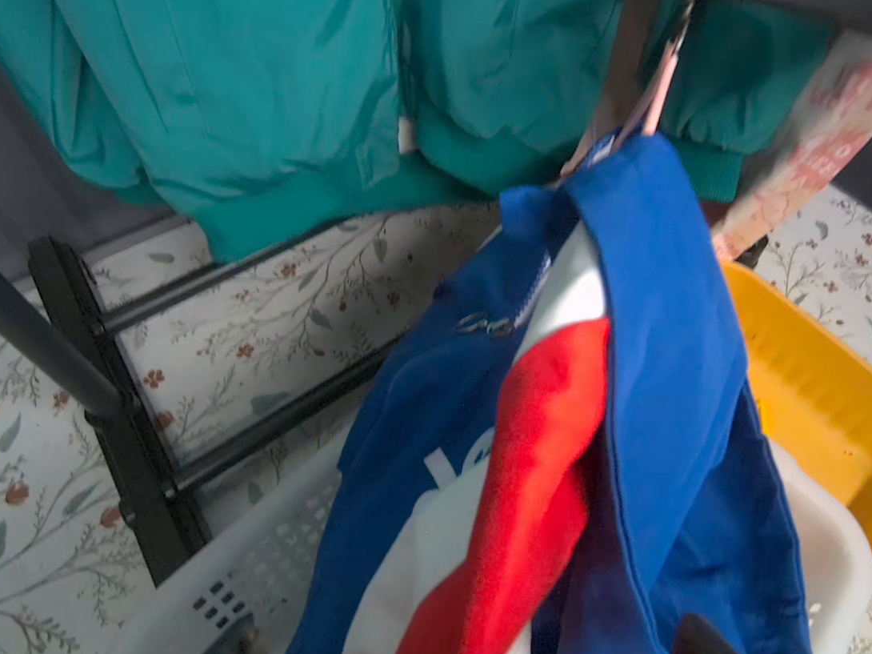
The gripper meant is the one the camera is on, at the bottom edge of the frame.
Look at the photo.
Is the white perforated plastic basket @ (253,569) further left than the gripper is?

yes

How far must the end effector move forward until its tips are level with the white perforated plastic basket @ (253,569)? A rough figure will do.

Roughly 15 centimeters ahead of the tips.

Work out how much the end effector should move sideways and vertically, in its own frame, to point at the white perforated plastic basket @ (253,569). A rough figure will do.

Go 11 centimeters to the left and 15 centimeters down.

